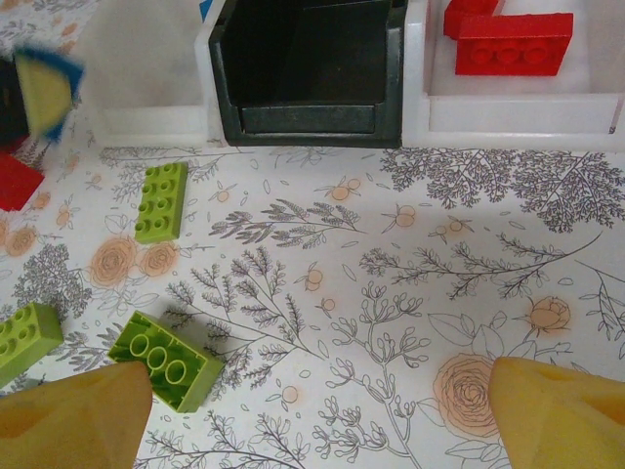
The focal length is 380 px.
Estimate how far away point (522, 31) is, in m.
0.23
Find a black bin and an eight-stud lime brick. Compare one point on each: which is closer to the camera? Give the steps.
Black bin: pixel (307, 70), depth ≈ 31.0 cm
Eight-stud lime brick: pixel (157, 225), depth ≈ 27.6 cm
Compare the depths: 27.6 < 31.0
Closer to the camera: eight-stud lime brick
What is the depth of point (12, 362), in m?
0.25
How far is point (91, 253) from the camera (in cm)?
29.7
